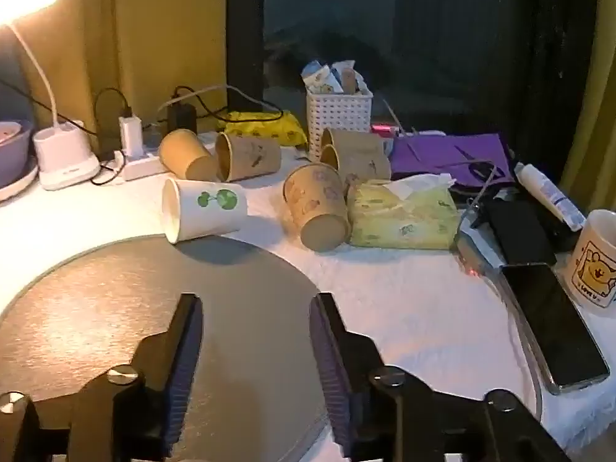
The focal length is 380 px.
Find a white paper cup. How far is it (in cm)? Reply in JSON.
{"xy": [193, 208], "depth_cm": 40.3}
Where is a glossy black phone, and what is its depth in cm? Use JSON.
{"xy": [547, 305], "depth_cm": 28.7}
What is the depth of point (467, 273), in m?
0.36
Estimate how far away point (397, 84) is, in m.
0.81
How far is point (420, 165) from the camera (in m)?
0.53
